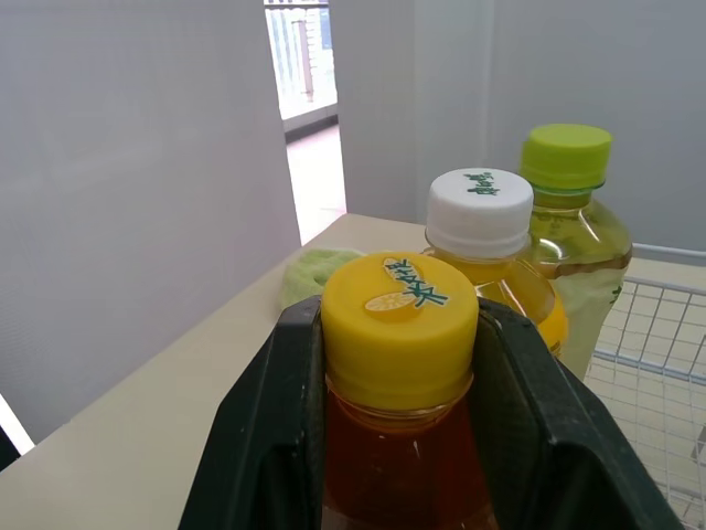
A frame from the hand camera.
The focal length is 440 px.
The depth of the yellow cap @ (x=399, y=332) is 2.9in.
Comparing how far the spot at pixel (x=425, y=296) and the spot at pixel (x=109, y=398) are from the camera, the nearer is the spot at pixel (x=425, y=296).
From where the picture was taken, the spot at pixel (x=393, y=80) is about 33.2in away.
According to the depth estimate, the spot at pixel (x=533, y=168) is 6.2in from the camera.
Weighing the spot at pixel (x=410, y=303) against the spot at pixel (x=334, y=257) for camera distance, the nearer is the spot at pixel (x=410, y=303).
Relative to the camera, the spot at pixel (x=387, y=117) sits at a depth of 35.1in.
